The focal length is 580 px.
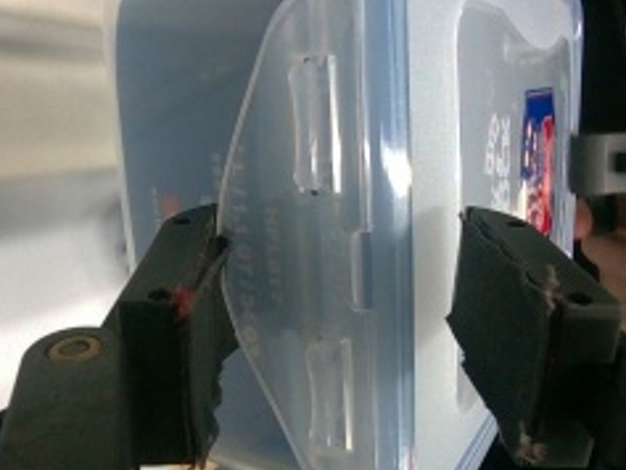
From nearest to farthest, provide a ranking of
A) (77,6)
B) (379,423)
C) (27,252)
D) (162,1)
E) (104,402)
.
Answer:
(104,402), (379,423), (162,1), (27,252), (77,6)

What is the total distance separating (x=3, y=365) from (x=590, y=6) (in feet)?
3.578

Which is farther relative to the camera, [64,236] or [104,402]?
[64,236]

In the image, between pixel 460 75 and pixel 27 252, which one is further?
pixel 27 252

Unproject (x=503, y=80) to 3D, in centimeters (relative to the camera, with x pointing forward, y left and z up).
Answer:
(19.2, -6.3, 5.1)

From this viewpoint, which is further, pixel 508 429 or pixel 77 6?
pixel 77 6

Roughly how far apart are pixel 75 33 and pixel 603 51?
960 mm

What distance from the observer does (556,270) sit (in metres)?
0.084

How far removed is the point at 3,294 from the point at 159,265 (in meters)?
0.292

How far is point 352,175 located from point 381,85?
0.016 metres

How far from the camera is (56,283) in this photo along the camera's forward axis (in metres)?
0.359

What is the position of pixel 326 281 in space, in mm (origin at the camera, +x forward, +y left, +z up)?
(107, -2, -9)

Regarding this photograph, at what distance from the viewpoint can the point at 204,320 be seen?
8.3cm

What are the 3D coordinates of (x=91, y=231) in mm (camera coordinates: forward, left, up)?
(391, 154, 3)

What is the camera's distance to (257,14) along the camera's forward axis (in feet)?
0.421

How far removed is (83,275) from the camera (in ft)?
1.238

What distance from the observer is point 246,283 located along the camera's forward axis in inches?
4.69

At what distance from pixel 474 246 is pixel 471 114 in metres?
0.081

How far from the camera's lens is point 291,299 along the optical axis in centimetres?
11.4

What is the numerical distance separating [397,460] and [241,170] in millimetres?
65

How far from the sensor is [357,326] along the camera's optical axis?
10.6cm

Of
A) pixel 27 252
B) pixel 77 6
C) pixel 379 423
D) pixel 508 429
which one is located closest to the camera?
pixel 508 429

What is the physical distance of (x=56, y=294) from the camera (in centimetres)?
35.8
